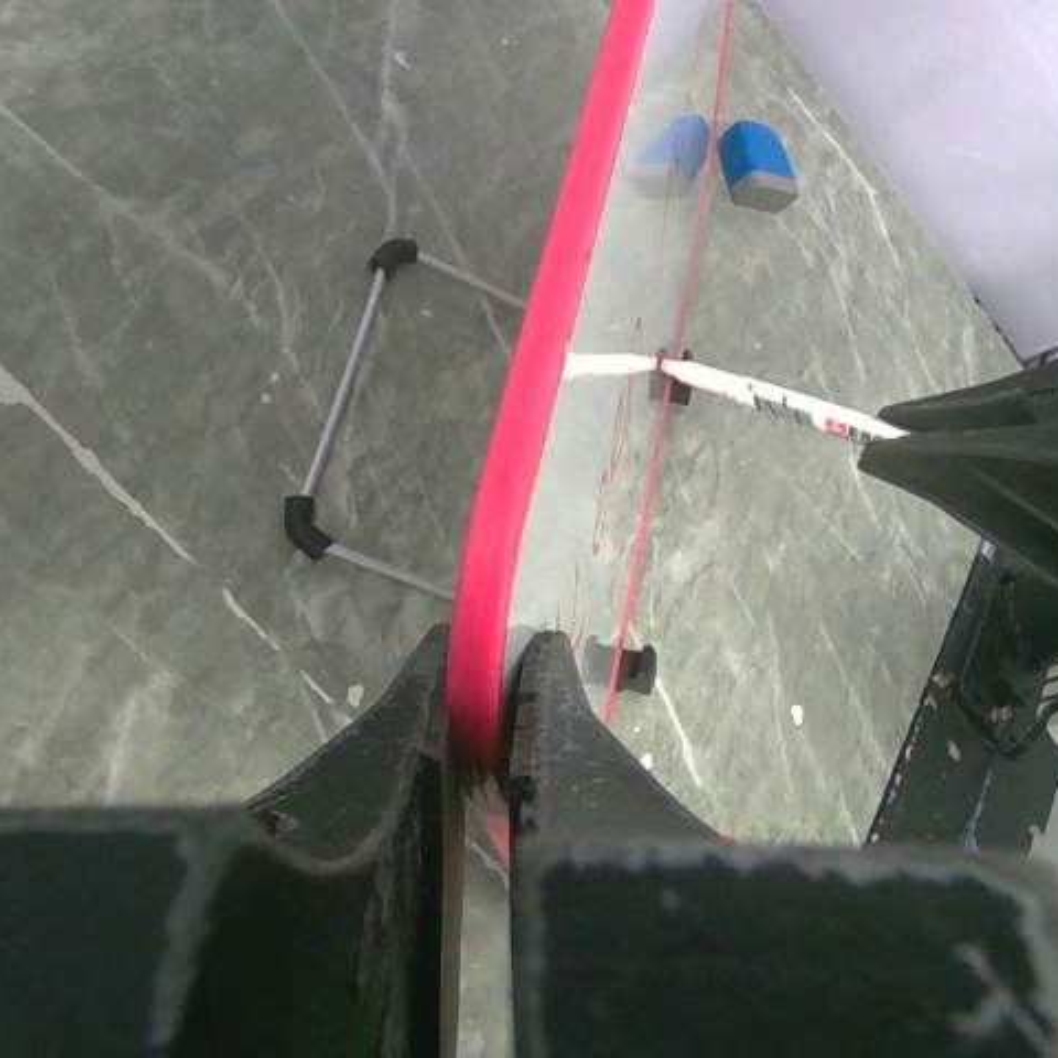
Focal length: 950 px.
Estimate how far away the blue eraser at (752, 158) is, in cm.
56.8
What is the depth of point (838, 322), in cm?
61.8
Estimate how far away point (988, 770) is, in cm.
56.4
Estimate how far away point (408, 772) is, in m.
0.088
